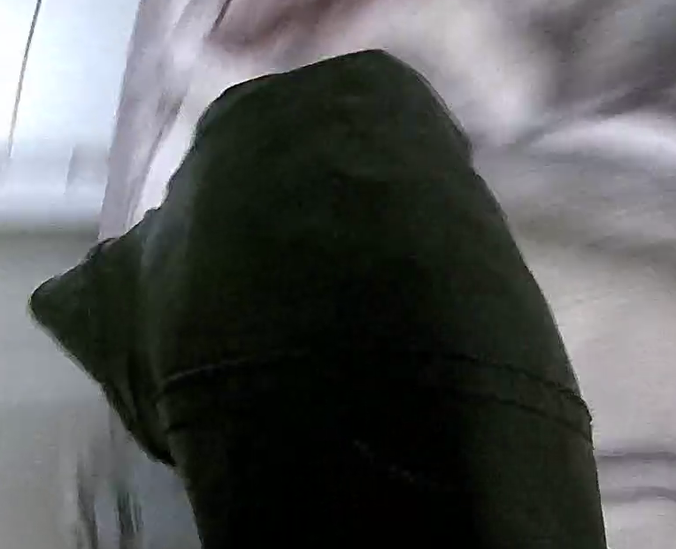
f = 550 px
Please tell me the depth of the spot at pixel (664, 226) as seen from the camera.
Answer: 15.0 centimeters
What's the camera depth reading for the spot at pixel (306, 345)?
Answer: 8.2 centimeters
What depth does the camera see the spot at pixel (670, 351) at?
Answer: 14.6 centimeters
What's the depth of the spot at pixel (378, 323) in this frame?
Answer: 8.1 centimeters
Depth of the spot at pixel (549, 141) from the viewer?
Answer: 19.0 centimeters
Give the 3D distance separating the spot at pixel (306, 345) and the spot at pixel (635, 448).
Answer: 13.2 centimeters
